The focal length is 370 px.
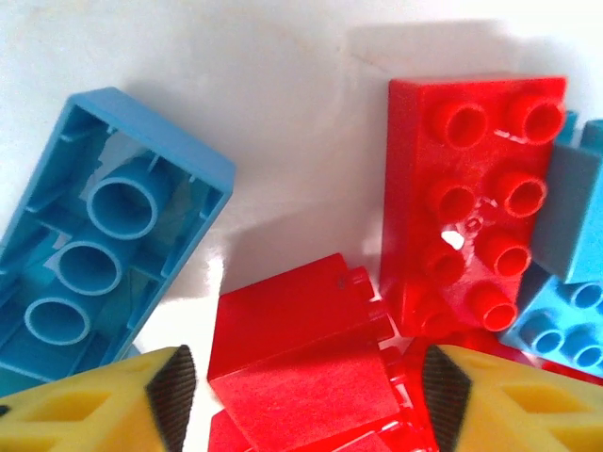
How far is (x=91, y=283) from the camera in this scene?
0.260ft

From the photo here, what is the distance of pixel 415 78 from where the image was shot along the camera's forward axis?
0.085m

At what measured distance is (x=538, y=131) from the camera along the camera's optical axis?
0.078 metres

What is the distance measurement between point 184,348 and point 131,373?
0.61 inches

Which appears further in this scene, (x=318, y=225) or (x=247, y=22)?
(x=318, y=225)

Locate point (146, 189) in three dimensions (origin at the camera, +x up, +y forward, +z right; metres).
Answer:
(0.007, 0.071, -0.030)

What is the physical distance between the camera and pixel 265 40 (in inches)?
3.21

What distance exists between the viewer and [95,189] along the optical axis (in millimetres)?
70

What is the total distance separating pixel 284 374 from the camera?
8.1 cm

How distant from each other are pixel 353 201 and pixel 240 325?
0.143ft

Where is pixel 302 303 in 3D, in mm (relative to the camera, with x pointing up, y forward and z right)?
(-19, 92, 0)

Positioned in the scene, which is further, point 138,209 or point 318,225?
point 318,225

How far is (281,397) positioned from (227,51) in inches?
3.10

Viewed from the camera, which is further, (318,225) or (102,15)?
(318,225)

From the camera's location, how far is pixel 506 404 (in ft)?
0.203

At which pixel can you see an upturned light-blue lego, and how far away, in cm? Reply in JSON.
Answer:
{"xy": [105, 245], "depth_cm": 7.5}

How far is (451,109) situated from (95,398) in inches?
3.50

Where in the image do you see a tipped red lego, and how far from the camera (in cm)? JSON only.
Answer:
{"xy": [301, 349], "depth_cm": 8.0}

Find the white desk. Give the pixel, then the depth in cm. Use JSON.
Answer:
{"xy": [284, 85], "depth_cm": 8.6}

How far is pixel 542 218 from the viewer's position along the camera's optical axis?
0.086m
